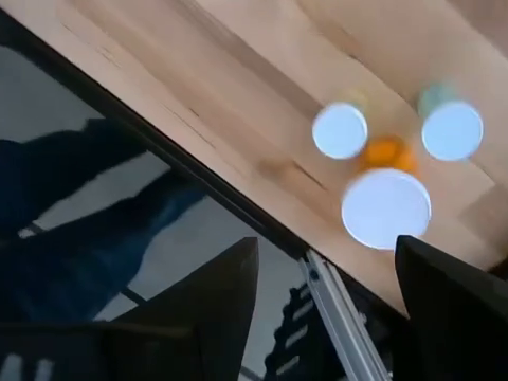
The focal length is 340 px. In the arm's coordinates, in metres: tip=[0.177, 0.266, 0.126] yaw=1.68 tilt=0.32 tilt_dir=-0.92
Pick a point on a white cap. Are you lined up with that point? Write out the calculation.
White cap: pixel (387, 200)
Spot straight below the gripper: (373, 118)
Gap right in the image ≈ 0.016 m
Gap up in the image ≈ -0.020 m
Image right, in the arm's axes = (cos(yaw), sin(yaw)) = (cos(1.68), sin(1.68)) = (-0.109, 0.994)
Image up, in the arm's axes = (-sin(yaw), cos(yaw)) = (-0.994, -0.109)
Move = gap right × image right + gap up × image up = 0.016 × (-0.109, 0.994) + (-0.020) × (-0.994, -0.109) = (0.018, 0.018) m
New position = tip + move = (0.177, 0.266) + (0.018, 0.018) = (0.195, 0.284) m
Distance to move = √(0.018² + 0.018²) = 0.025 m
Lined up (within 0.02 m)? 0.025 ≥ 0.02, so no
